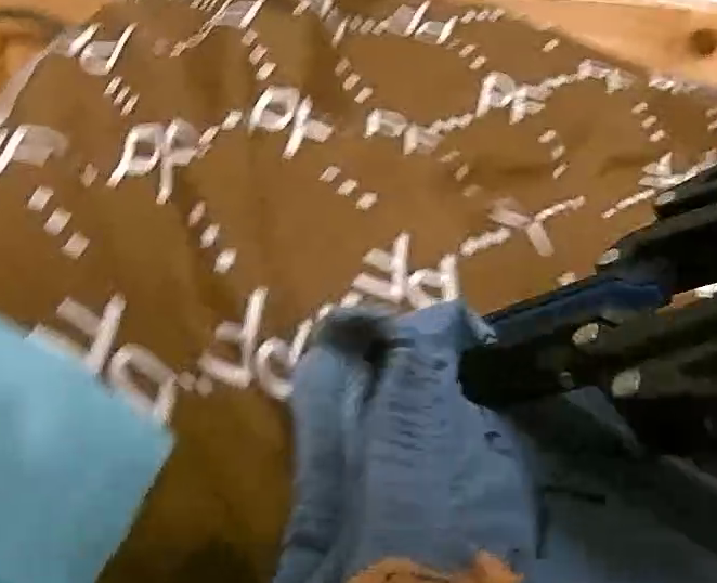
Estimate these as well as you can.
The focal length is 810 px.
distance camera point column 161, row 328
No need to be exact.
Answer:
0.18 meters or so.
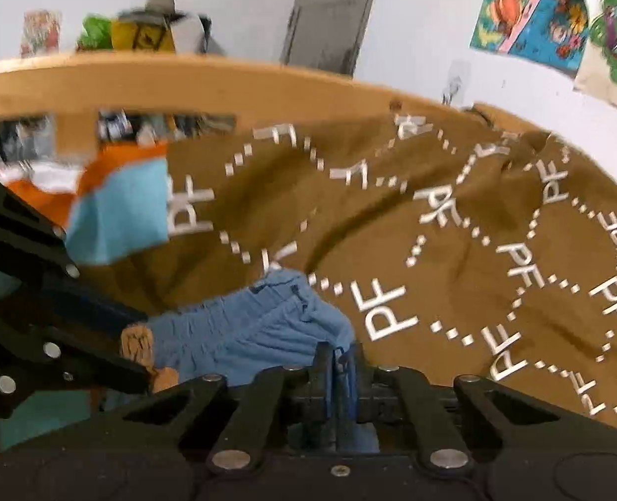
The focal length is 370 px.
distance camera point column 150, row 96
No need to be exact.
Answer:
0.31 meters or so.
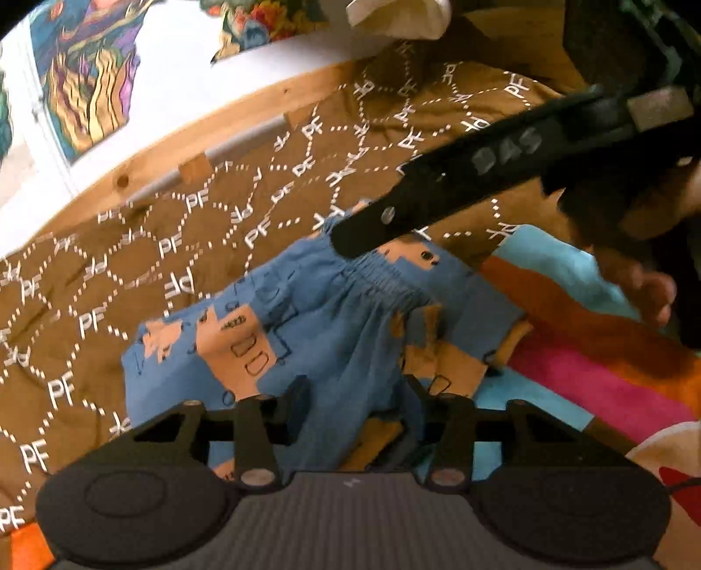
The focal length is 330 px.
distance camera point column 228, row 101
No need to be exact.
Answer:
0.44 meters or so.
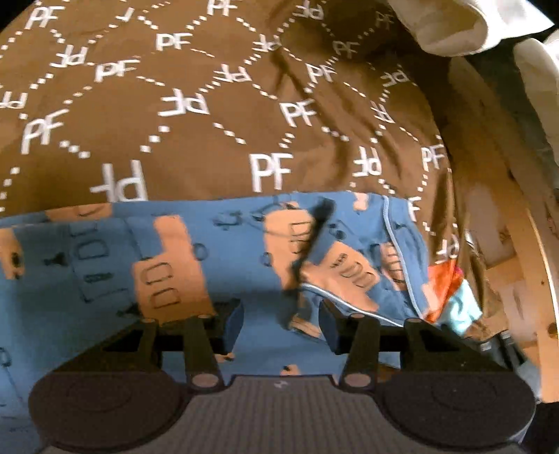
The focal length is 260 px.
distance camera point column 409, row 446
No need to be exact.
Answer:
0.04 meters or so.
